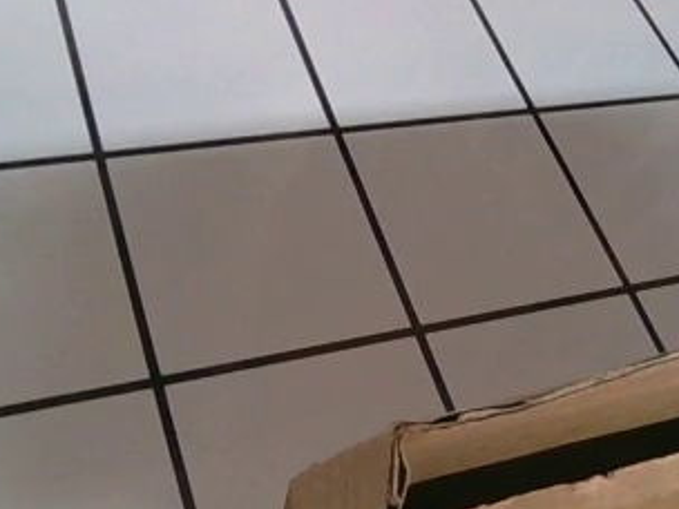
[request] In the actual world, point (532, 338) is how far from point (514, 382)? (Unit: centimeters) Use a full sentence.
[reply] distance from point (532, 338) to point (514, 382) is roughly 2.3 centimeters
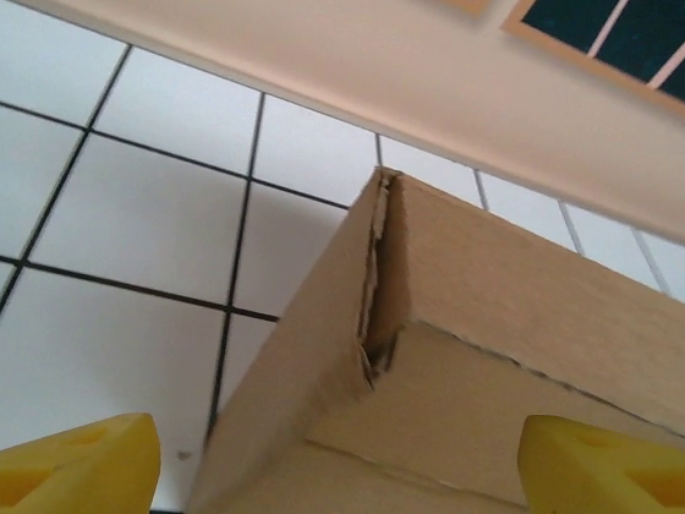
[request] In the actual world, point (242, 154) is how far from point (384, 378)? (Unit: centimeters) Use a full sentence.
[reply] distance from point (242, 154) to point (384, 378) is roughly 26.2 centimeters
